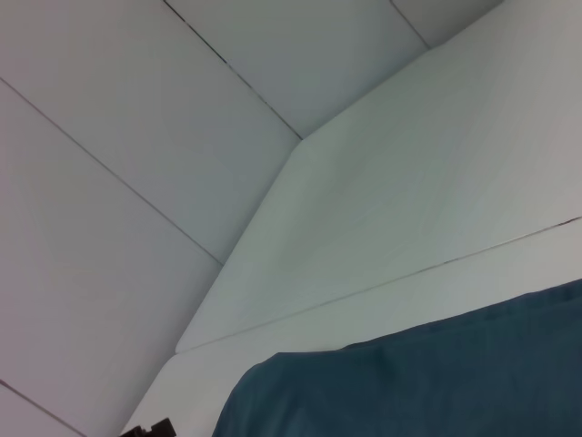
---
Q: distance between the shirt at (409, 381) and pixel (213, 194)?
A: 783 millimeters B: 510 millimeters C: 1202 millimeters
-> A: 783 millimeters
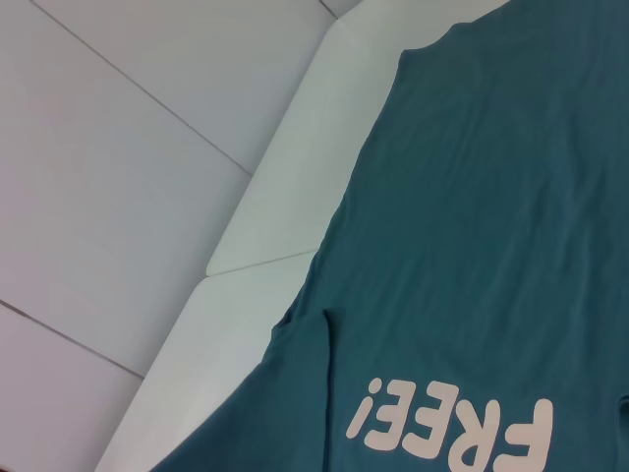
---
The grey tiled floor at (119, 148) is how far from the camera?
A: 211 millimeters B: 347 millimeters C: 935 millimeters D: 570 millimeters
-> C: 935 millimeters
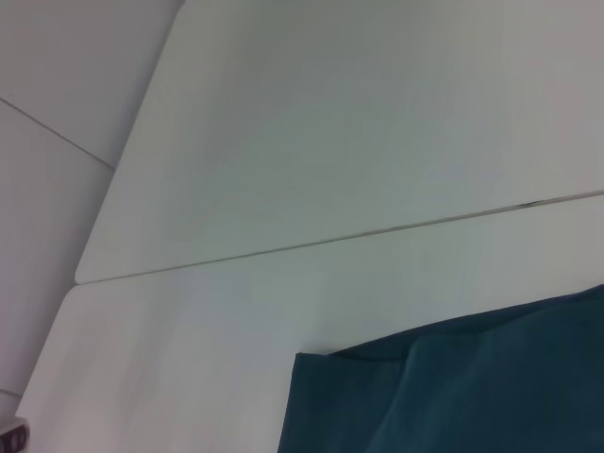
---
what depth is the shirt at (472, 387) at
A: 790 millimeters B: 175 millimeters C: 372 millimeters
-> C: 372 millimeters
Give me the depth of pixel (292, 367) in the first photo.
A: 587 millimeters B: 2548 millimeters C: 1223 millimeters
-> A: 587 millimeters
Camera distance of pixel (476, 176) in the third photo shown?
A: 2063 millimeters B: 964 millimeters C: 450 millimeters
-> C: 450 millimeters
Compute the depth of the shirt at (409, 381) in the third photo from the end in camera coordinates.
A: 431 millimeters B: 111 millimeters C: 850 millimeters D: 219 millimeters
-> A: 431 millimeters
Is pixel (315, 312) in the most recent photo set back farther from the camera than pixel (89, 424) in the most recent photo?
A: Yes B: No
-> B: No
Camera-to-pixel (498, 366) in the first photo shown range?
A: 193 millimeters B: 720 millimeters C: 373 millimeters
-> C: 373 millimeters
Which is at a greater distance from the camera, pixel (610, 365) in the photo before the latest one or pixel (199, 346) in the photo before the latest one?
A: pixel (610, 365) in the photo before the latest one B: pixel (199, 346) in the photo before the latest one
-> B: pixel (199, 346) in the photo before the latest one
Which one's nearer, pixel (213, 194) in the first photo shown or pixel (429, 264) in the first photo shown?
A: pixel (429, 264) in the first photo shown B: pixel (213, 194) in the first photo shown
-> A: pixel (429, 264) in the first photo shown
